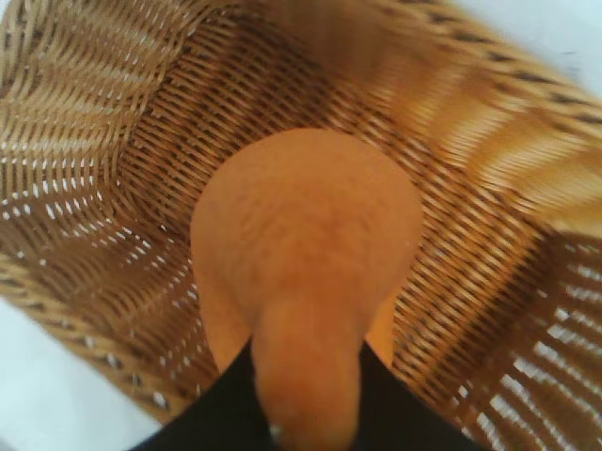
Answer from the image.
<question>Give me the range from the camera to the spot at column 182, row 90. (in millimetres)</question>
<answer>Estimated at 250 mm.</answer>
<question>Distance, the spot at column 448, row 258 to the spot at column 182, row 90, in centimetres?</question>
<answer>About 16.2 cm, straight-line.</answer>
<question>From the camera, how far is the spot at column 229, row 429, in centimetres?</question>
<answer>Approximately 6.8 cm.</answer>
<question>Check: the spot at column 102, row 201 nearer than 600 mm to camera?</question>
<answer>Yep.</answer>
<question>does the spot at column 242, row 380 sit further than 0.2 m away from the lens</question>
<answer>Nope.</answer>
